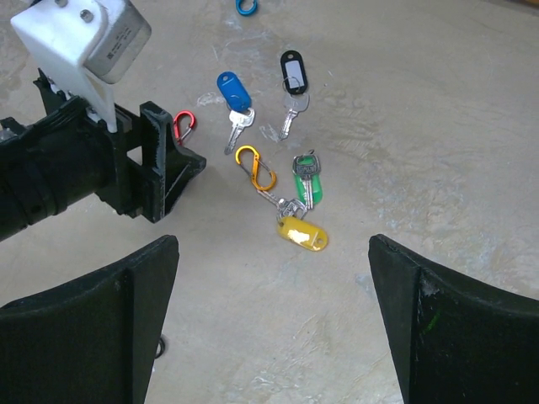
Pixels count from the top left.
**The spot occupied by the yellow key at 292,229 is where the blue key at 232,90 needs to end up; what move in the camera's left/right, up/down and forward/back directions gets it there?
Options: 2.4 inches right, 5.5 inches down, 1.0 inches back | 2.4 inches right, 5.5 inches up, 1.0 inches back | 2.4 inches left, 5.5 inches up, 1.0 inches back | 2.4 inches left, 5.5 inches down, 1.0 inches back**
2.4 inches right, 5.5 inches down, 1.0 inches back

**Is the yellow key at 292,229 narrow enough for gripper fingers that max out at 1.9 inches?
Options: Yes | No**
Yes

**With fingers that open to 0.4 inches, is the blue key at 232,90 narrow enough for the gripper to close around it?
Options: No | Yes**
No

